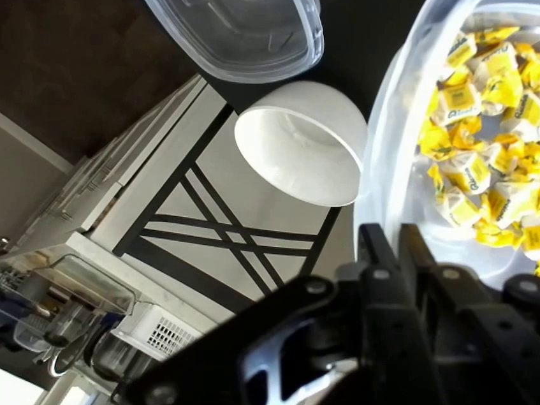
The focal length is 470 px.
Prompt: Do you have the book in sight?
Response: no

Prompt: Find any content. Give the pixel, then the depth in m. Write "n/a" for anything that's not in the picture.
Response: (509, 143), 0.2 metres

Prompt: What is the distance between the camera and pixel (229, 149)? No need to be exact.
Response: 1.3 metres

Prompt: Between pixel (69, 400) and pixel (467, 217), what's the distance? No need to be exact.
Response: 2.7 metres

